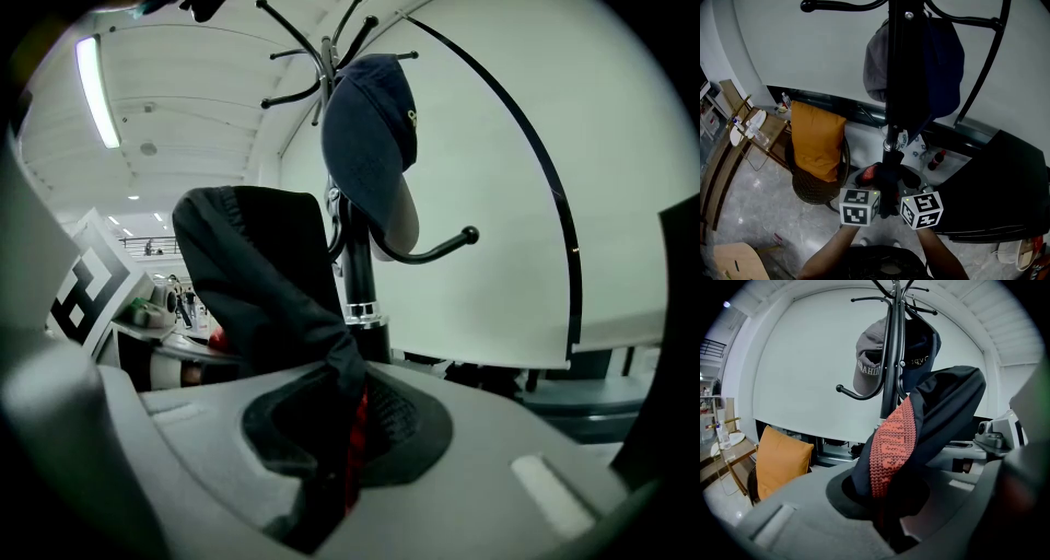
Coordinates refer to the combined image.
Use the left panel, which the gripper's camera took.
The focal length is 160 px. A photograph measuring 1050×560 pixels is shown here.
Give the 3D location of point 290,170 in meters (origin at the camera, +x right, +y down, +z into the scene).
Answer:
(-0.557, -1.003, 1.326)

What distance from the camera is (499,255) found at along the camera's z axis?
32.3 centimetres

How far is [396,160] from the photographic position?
123mm

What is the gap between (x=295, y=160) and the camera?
1.257 m

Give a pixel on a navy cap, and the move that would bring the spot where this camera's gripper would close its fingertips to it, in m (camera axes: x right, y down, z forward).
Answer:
(366, 143), offset (0.019, -0.155, -0.003)

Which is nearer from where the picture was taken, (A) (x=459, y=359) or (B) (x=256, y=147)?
(A) (x=459, y=359)

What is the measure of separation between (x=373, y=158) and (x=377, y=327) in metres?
0.145

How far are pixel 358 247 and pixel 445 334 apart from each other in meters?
0.436

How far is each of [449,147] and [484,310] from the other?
484 millimetres

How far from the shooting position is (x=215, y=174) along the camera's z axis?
1880 mm

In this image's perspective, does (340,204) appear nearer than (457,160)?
Yes

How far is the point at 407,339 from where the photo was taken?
53.6 centimetres

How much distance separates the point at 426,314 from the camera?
482 mm

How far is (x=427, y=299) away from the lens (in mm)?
479

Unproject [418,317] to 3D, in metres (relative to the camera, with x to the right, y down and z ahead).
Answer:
(0.216, 0.122, 0.505)

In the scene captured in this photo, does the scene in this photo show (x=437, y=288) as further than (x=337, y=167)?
Yes

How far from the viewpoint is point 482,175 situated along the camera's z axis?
328 millimetres

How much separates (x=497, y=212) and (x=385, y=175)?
1.310 feet
